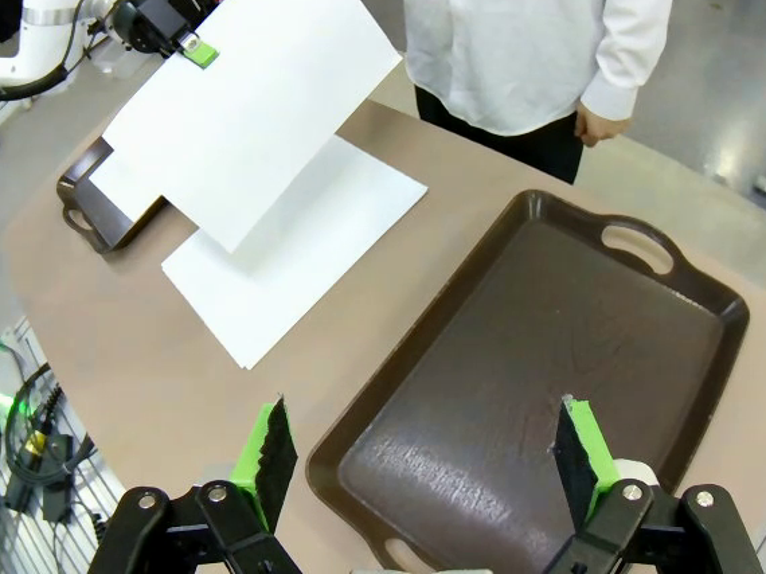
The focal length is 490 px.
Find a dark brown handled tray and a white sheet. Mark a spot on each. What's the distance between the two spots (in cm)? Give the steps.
Dark brown handled tray: pixel (436, 463), depth ≈ 42.6 cm
White sheet: pixel (250, 295), depth ≈ 58.5 cm
Offset in the image plane ≈ 26.5 cm
Depth offset = 58.5 − 42.6 = 15.9 cm
Total distance = √(offset in the image plane² + depth offset²) = √(26.5² + 15.9²) = 30.9 cm
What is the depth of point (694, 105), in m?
1.625
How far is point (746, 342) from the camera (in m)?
0.392
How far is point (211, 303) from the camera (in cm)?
59.4
